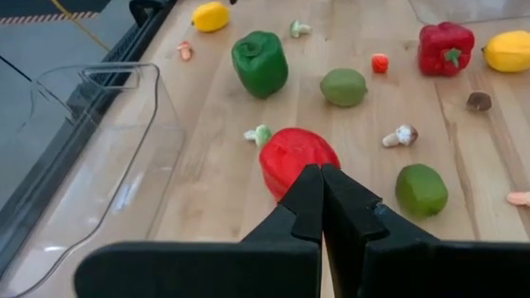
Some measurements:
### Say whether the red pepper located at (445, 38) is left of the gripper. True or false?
False.

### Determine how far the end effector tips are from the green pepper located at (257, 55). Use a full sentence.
The gap from the gripper tips to the green pepper located at (257, 55) is around 321 mm.

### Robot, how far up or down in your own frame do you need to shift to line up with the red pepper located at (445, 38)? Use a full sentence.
The up/down offset of the red pepper located at (445, 38) from the tool axis, in the gripper frame, is 32 mm up.

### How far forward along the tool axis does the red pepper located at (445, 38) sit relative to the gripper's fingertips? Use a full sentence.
The along-axis distance from the fingertips to the red pepper located at (445, 38) works out to 321 mm.

